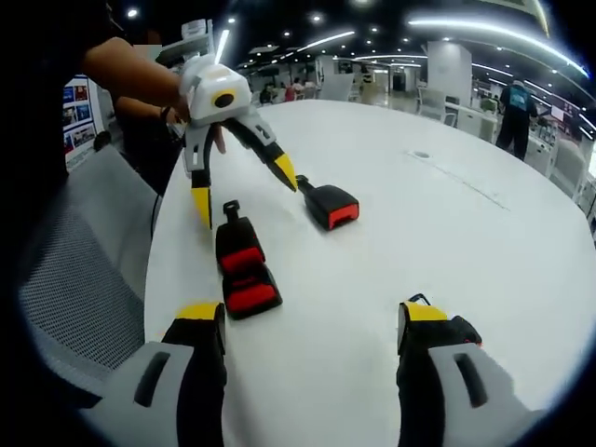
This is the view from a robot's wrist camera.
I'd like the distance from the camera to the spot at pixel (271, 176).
About 398 mm

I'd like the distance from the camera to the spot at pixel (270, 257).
About 227 mm

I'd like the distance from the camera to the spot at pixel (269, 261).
About 223 mm

